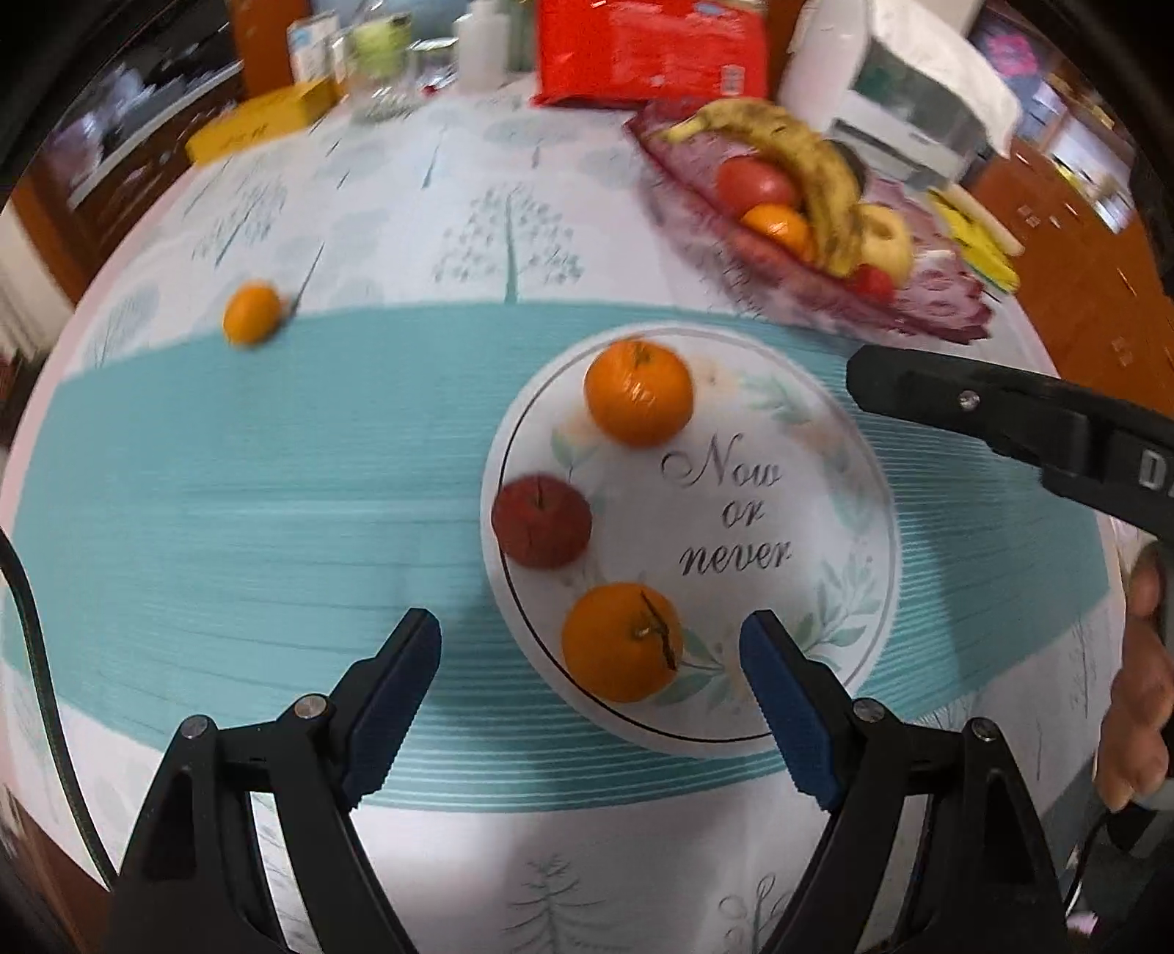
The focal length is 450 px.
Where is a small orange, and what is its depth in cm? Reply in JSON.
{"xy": [637, 389], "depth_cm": 16.2}
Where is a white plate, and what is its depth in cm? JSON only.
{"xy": [764, 505], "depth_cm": 18.9}
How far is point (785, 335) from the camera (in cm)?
23.4
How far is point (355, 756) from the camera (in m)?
0.062
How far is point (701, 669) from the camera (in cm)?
15.9
